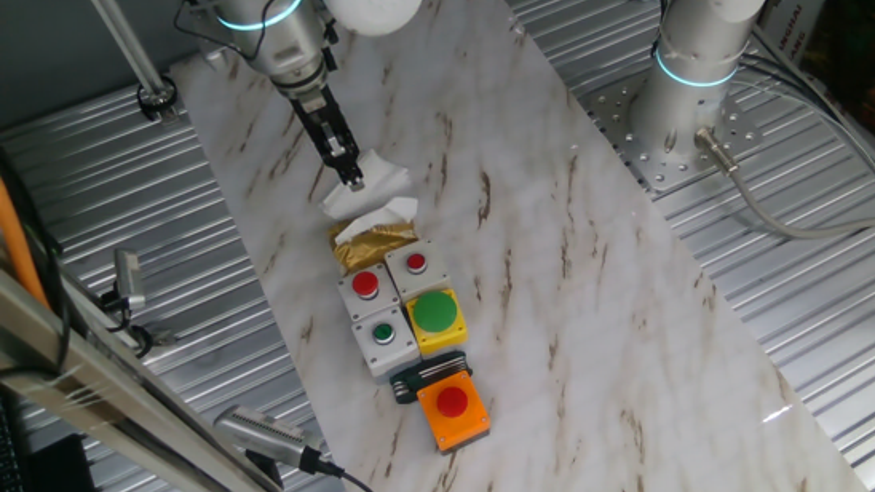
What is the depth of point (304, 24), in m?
0.825
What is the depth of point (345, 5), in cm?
69.2
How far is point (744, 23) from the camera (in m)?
0.998
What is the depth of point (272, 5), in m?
0.777
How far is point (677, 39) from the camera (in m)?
1.040
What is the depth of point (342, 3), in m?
0.690
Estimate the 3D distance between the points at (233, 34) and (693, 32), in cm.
59.5
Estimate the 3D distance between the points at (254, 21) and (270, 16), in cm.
1.7
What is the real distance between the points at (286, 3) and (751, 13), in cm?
59.9
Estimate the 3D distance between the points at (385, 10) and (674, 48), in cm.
49.9
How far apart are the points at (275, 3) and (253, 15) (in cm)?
2.6
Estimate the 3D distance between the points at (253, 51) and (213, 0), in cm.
7.1
